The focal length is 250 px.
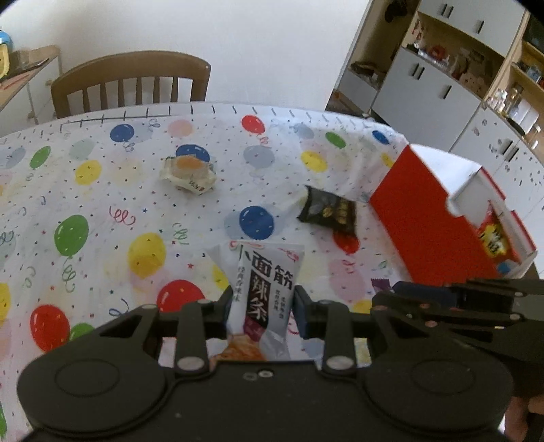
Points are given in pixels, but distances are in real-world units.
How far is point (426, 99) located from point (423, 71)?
0.279 metres

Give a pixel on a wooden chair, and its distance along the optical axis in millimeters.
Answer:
(131, 66), 494 millimeters

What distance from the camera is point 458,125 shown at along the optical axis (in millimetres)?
1446

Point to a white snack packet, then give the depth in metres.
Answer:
[264, 289], 0.130 metres

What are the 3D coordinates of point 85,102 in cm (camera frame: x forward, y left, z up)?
(50.2, 50.8, 36.1)

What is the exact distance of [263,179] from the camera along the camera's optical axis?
0.319 meters

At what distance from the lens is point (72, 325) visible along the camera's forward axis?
15.7 cm

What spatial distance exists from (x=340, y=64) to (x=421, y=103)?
123.6cm

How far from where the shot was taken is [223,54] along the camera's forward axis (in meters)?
0.844

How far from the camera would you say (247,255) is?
0.446 feet

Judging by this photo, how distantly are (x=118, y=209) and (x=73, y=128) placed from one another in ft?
0.704

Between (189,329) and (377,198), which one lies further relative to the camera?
(377,198)

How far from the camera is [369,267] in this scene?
27.3cm

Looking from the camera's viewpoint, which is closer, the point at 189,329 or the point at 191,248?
the point at 189,329

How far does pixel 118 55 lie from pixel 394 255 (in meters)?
0.754

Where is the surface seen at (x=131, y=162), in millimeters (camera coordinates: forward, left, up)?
(284, 174, 89)

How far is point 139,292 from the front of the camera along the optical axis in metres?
0.195

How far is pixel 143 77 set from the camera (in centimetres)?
53.2

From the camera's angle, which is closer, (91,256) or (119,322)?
(119,322)
